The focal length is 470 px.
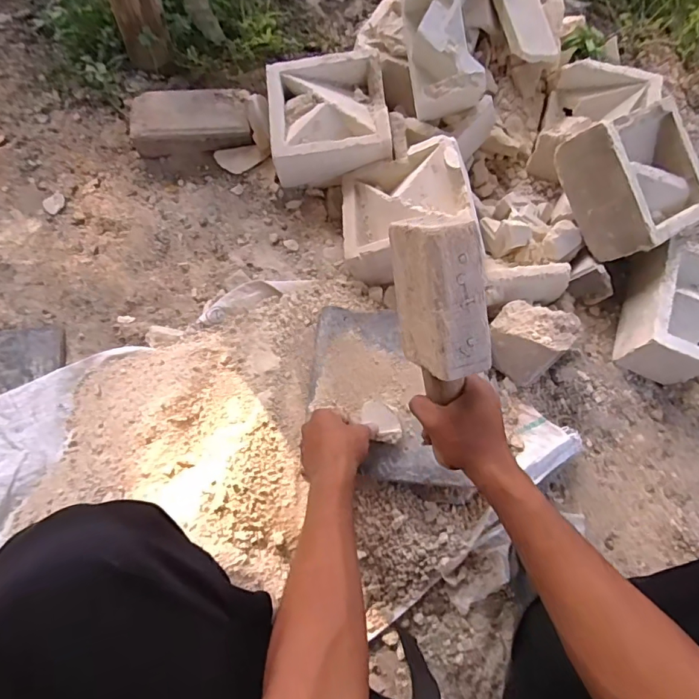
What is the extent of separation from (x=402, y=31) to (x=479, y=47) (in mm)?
221

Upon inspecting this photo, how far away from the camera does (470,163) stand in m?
0.89

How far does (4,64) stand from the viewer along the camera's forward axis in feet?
3.21

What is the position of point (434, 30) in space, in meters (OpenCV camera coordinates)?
(0.133, -0.499, 0.742)

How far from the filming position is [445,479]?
623 mm

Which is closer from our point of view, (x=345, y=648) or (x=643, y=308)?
(x=345, y=648)

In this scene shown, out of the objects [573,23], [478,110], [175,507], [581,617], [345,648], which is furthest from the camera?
[573,23]

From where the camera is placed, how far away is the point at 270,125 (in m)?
0.81

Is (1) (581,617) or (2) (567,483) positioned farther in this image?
(2) (567,483)

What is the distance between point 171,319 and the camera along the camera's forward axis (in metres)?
0.77

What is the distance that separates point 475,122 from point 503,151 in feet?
0.38

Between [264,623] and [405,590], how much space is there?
0.30m

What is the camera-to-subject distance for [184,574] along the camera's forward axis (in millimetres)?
323

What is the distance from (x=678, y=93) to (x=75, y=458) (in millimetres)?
1295

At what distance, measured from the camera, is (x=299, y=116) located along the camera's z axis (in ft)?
2.71

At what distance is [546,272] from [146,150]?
72.8 cm

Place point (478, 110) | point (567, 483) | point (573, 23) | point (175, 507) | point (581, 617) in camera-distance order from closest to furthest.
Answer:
point (581, 617) < point (175, 507) < point (567, 483) < point (478, 110) < point (573, 23)

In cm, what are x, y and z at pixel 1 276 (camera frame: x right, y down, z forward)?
(-57.5, -12.1, 78.4)

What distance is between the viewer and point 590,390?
2.469ft

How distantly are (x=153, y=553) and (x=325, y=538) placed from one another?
0.14 metres

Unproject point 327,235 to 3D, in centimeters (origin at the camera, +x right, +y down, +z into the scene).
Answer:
(-3.8, -19.8, 82.3)

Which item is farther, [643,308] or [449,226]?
[643,308]

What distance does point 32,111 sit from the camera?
927 millimetres
